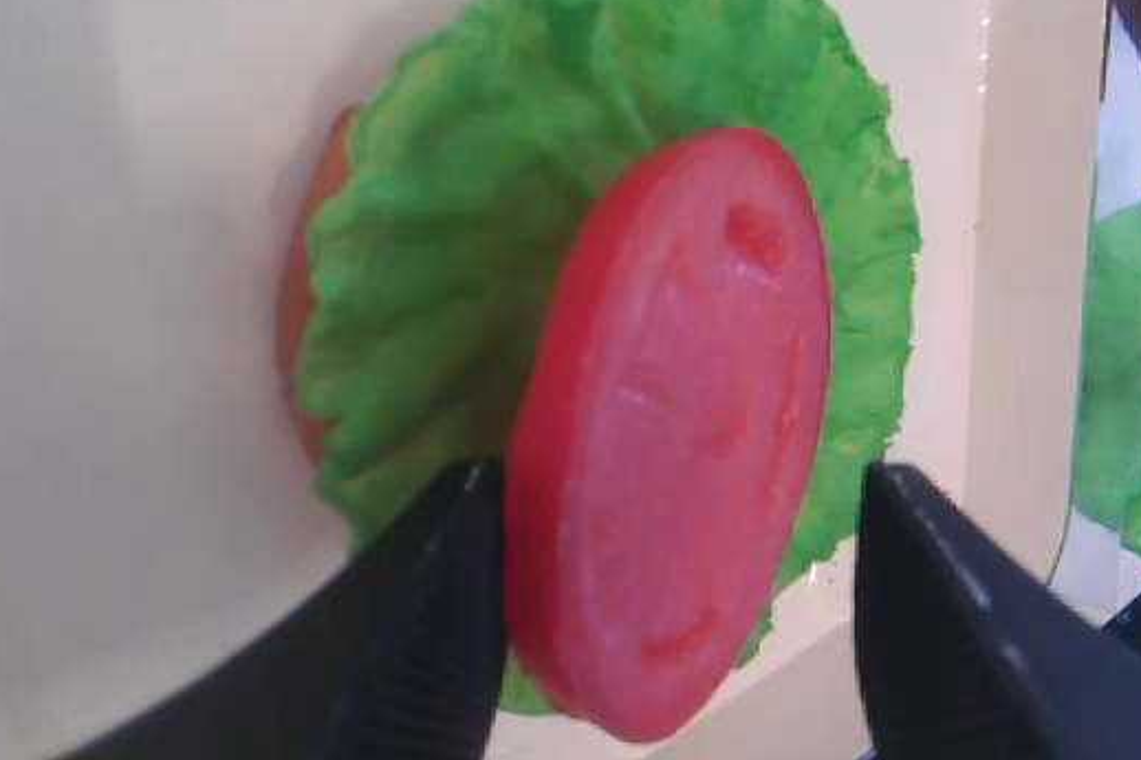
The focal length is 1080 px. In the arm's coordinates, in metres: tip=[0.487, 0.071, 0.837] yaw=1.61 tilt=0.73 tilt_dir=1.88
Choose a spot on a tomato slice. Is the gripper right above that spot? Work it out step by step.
Tomato slice: pixel (672, 424)
Spot straight below the gripper: (670, 497)
Gap right in the image ~ 0.000 m
Gap up in the image ~ 0.008 m
Image right, in the arm's axes = (cos(yaw), sin(yaw)) = (cos(1.61), sin(1.61)) = (-0.039, 0.999)
Image up, in the arm's axes = (-sin(yaw), cos(yaw)) = (-0.999, -0.039)
Move = gap right * image right + gap up * image up = 0.000 * (-0.039, 0.999) + 0.008 * (-0.999, -0.039) = (-0.008, 0.000) m
New position = tip + move = (0.487, 0.071) + (-0.008, 0.000) = (0.479, 0.071) m
Distance to move = sqrt((-0.008)**2 + 0.000**2) = 0.008 m
Lined up (within 0.02 m)? 0.008 < 0.02, so yes
